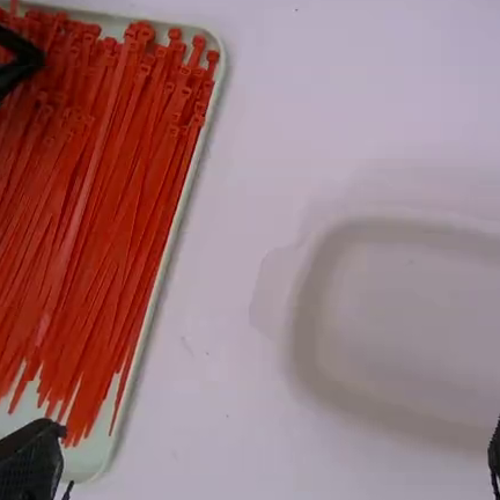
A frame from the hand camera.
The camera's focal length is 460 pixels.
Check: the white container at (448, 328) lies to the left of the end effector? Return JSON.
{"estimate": false}
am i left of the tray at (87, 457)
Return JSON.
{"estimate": false}
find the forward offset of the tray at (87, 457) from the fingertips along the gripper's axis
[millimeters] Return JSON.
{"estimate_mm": 187}
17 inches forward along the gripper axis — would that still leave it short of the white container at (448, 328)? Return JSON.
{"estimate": false}
